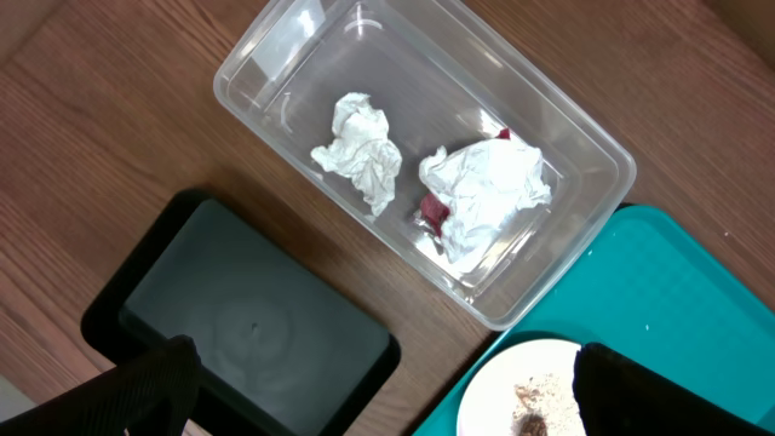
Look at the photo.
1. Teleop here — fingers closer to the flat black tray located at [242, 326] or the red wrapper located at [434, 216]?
red wrapper
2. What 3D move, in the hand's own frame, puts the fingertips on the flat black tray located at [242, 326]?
15.4 cm left, then 21.1 cm down, then 25.0 cm forward
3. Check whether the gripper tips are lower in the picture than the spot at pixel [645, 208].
yes
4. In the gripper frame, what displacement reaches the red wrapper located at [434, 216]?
4.3 cm right, then 9.3 cm down, then 27.2 cm forward
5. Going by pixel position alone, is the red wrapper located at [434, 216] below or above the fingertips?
above
